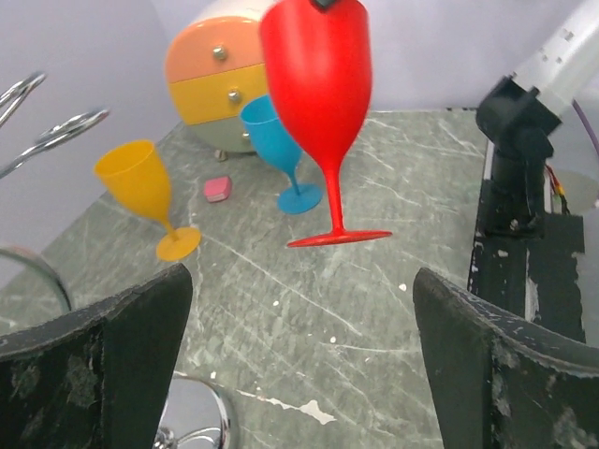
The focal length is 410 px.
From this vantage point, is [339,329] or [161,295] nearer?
[161,295]

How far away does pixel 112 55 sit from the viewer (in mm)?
825

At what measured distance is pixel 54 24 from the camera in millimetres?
719

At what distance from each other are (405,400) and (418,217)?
0.262 meters

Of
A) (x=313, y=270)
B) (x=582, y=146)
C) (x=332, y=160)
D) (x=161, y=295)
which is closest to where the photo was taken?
(x=161, y=295)

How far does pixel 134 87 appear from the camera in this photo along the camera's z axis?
0.878m

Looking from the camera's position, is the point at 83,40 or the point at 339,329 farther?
the point at 83,40

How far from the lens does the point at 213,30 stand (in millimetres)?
635

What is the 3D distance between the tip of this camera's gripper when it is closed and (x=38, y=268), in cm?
20.5

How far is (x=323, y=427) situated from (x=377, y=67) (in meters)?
0.678

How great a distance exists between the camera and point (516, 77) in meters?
0.466

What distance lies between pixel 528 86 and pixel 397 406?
0.377 m

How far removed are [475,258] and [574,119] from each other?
35.0cm

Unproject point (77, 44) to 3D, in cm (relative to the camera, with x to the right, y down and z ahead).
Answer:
(-40.9, -33.2, 75.8)

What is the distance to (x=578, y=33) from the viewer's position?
41.1 cm

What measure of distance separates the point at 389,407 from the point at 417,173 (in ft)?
1.228

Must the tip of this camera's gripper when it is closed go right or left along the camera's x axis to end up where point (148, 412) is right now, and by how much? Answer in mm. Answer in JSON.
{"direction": "left", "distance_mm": 43}

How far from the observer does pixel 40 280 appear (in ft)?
2.199

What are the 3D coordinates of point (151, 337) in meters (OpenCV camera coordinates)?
(-0.042, 0.032, 0.115)

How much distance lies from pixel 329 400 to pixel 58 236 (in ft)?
1.992

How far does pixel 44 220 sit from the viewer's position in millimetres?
736

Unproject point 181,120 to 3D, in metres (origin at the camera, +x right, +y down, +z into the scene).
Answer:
(-0.289, -0.256, 1.003)

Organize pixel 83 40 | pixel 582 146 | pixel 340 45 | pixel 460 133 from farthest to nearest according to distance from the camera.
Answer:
1. pixel 83 40
2. pixel 460 133
3. pixel 582 146
4. pixel 340 45

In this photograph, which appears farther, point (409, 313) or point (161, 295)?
point (409, 313)

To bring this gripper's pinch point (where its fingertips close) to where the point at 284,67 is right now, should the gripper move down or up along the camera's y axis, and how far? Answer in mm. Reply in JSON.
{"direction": "up", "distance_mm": 126}

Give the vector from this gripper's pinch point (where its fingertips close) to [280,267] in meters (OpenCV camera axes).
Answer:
(-0.026, 0.040, 0.410)

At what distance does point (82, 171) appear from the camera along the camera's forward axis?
0.793 meters
